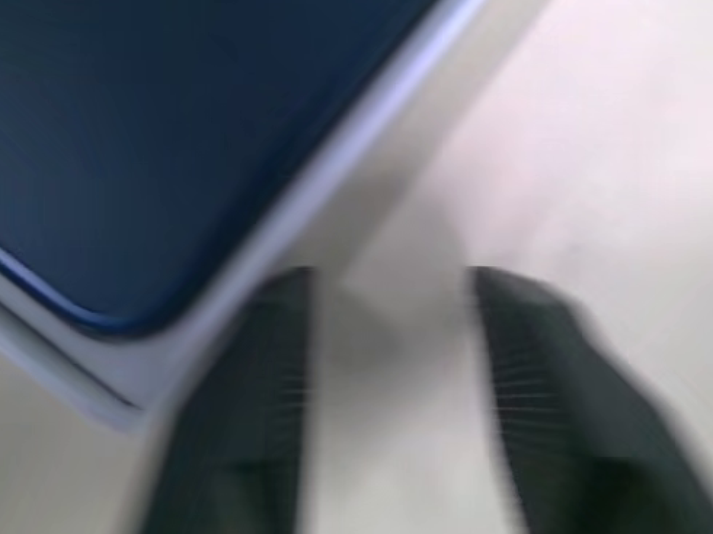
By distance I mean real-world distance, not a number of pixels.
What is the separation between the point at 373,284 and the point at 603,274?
0.042 metres

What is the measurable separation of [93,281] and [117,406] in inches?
0.70

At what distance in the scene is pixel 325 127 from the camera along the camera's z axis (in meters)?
0.087

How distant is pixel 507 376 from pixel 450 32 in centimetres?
6.1

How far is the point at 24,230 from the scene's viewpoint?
3.16 inches

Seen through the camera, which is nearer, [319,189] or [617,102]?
[319,189]

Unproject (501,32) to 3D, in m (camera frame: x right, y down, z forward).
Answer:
(0.028, -0.046, 0.110)

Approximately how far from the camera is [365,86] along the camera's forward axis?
0.089 metres

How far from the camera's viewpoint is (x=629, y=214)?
0.108 metres

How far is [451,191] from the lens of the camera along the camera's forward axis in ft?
0.348

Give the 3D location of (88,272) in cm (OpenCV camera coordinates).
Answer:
(-3.8, 0.1, 8.0)

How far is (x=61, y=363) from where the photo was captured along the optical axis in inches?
3.09

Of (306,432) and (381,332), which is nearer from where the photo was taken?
(306,432)

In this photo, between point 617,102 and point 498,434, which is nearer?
point 498,434

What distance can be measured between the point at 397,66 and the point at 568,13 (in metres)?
0.045

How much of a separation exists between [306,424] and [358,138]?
0.042 metres

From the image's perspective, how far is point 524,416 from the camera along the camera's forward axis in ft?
0.249

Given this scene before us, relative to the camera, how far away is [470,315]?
0.102 meters

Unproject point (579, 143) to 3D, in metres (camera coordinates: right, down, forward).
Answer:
(0.043, -0.024, 0.110)

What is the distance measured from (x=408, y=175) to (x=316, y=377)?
40 mm

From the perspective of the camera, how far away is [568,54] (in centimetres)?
11.2
